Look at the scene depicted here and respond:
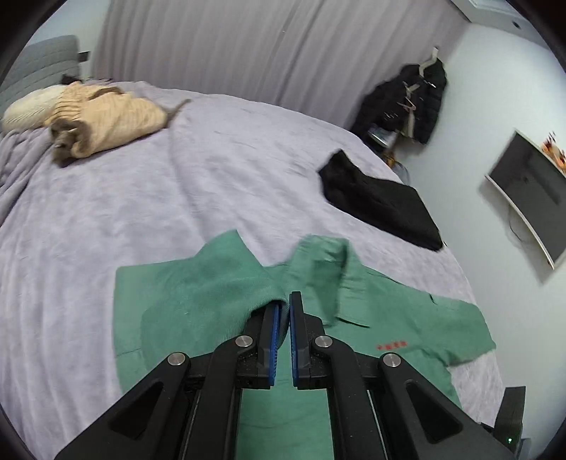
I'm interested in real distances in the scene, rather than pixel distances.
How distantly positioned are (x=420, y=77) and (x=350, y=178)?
5.130 ft

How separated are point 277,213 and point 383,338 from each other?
33.4 centimetres

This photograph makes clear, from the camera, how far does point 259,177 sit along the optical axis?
540 mm

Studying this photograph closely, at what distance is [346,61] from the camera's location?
116.2cm

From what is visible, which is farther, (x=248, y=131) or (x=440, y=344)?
(x=248, y=131)

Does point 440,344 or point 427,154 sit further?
point 427,154

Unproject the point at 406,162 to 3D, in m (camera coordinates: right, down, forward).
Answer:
(1.110, -0.703, 1.659)

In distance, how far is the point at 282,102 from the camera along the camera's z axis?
1389mm

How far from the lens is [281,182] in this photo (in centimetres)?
55.2

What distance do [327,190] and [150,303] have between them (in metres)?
0.507

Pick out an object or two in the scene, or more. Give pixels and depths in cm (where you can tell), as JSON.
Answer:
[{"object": "folded black garment", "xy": [382, 201], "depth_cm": 52.4}, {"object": "dark jacket", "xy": [429, 107], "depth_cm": 120.4}, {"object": "beige striped garment", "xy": [105, 117]}, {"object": "monitor", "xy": [531, 191]}]

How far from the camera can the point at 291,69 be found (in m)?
1.203

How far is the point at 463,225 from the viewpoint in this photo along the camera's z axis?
1.170 meters

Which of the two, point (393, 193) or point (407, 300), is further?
point (393, 193)

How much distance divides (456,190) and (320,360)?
5.793 ft

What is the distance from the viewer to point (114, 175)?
0.388 metres

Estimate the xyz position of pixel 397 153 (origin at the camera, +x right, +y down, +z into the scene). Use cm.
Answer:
(107.7, -82.5, 174.3)

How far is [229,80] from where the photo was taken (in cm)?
120.2
